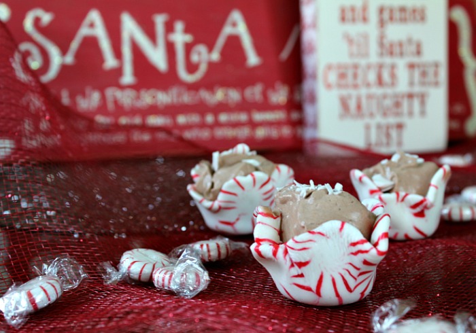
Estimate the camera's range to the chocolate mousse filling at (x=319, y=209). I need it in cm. 30.8 cm
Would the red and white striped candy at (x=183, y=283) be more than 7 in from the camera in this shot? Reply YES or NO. YES
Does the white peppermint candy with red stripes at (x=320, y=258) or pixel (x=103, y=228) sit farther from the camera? Pixel (x=103, y=228)
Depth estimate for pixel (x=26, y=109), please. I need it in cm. 40.1 cm
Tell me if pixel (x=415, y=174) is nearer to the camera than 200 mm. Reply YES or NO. NO
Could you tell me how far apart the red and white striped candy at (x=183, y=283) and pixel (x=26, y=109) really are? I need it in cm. 14.4 cm
